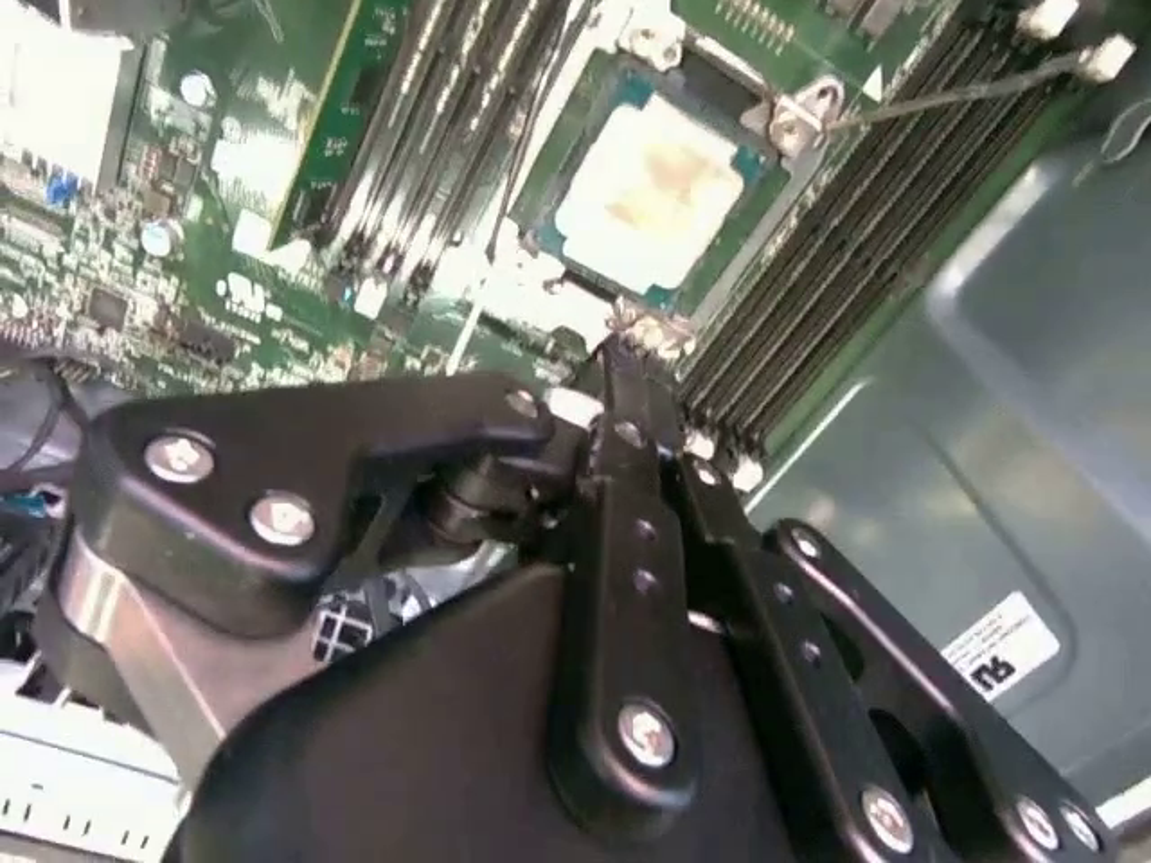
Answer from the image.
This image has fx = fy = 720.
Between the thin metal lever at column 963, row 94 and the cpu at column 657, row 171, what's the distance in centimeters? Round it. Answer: 8
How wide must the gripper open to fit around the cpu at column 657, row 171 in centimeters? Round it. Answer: 4
